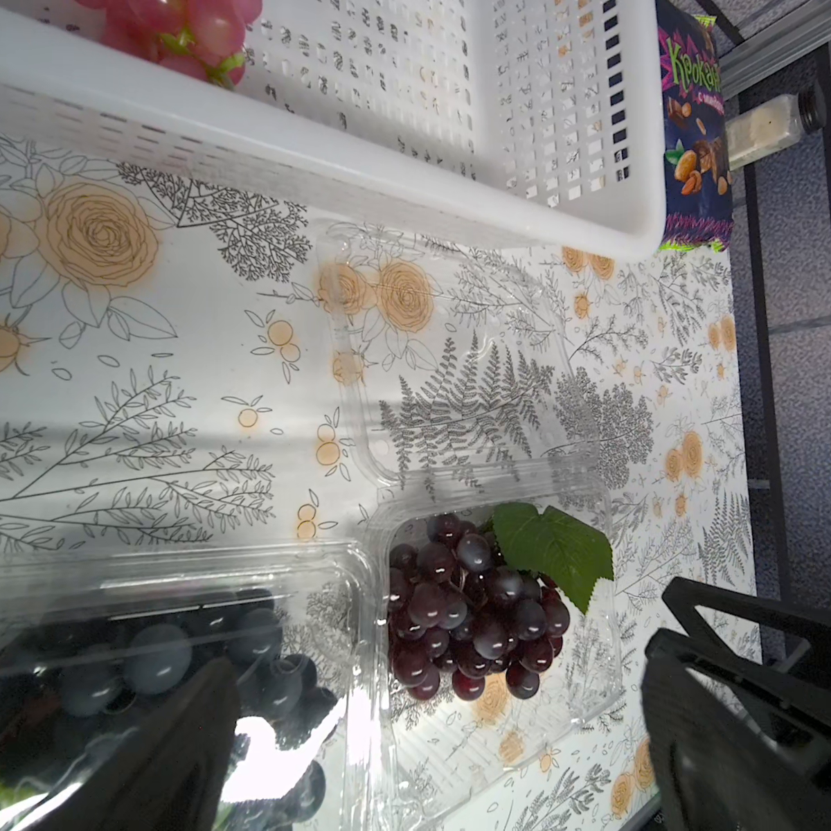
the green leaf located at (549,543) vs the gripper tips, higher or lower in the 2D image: higher
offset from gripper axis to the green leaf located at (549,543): 6 cm right, 9 cm down
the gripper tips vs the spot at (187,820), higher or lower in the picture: higher
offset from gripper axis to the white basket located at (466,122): 2 cm right, 11 cm up
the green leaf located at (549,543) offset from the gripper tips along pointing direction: 13 cm
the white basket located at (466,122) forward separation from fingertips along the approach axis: 29 cm
